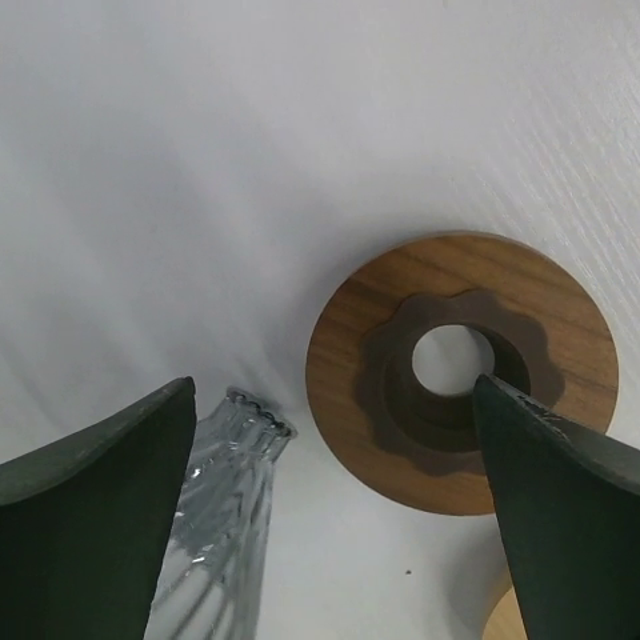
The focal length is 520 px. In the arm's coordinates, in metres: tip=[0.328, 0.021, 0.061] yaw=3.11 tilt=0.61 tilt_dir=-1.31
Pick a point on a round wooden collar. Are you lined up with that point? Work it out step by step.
Round wooden collar: at (406, 439)
Where the gripper would land if lowered vertically: (350, 354)
Offset right in the image ≈ 0.019 m
Offset up in the image ≈ -0.030 m
Image right, in the arm's axes = (cos(yaw), sin(yaw)) = (cos(3.11), sin(3.11)) = (-1.000, 0.032)
Image up, in the arm's axes = (-sin(yaw), cos(yaw)) = (-0.032, -1.000)
Move = offset right · image right + offset up · image up = 0.019 · (-1.000, 0.032) + (-0.030) · (-0.032, -1.000) = (-0.018, 0.031) m
Target = tip + move = (0.328, 0.021) + (-0.018, 0.031) = (0.310, 0.052) m
Length of the move = √((-0.018)² + 0.031²) = 0.036 m
Lined up (within 0.02 m)? 0.036 ≥ 0.02, so no
